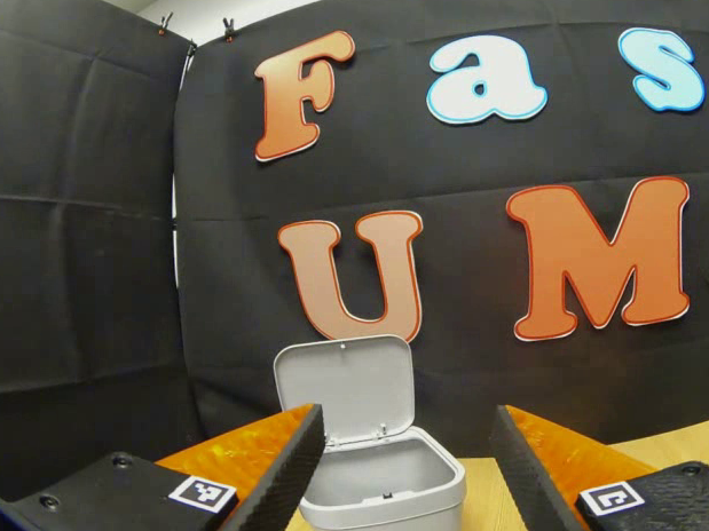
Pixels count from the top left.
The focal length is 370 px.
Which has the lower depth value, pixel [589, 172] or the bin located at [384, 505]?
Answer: Looks like the bin located at [384, 505].
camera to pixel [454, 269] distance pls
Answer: Estimated at 670 mm.
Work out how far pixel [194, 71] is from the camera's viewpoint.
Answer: The depth is 945 mm.
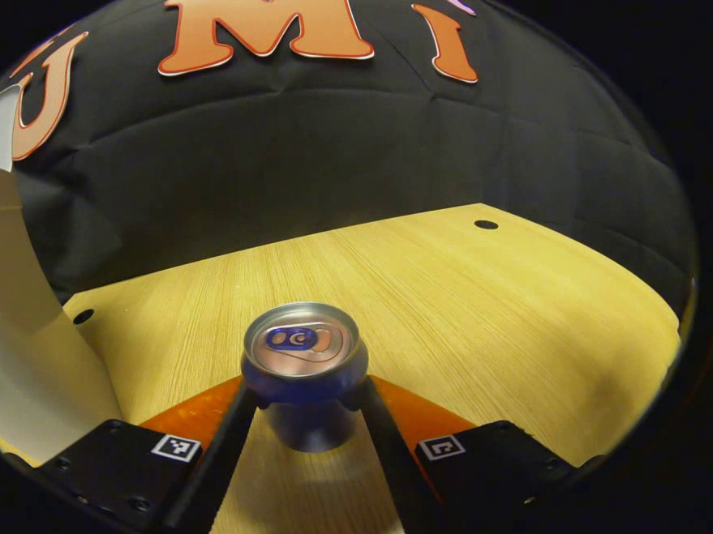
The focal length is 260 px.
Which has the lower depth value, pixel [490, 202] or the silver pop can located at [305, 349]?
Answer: Looks like the silver pop can located at [305, 349].
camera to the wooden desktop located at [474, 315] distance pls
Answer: Estimated at 279 mm.
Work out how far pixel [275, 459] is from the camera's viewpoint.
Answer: The depth is 132 mm.
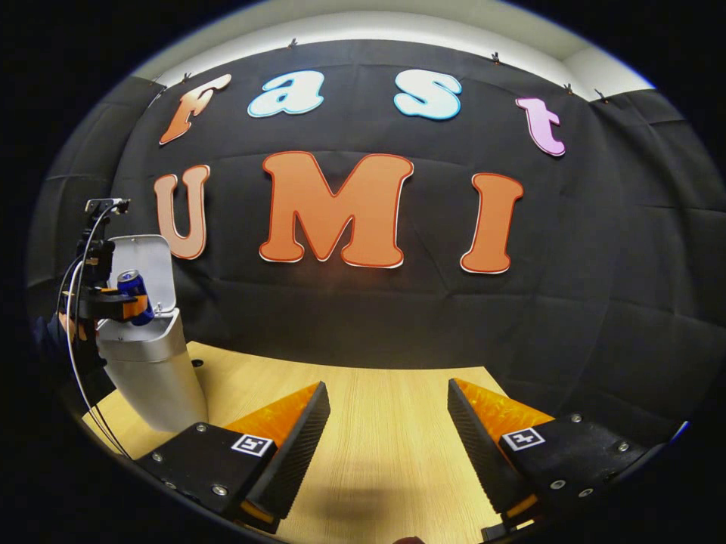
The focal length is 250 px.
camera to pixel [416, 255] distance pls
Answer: Estimated at 567 mm.
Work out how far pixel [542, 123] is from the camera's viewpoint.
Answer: The depth is 458 mm.
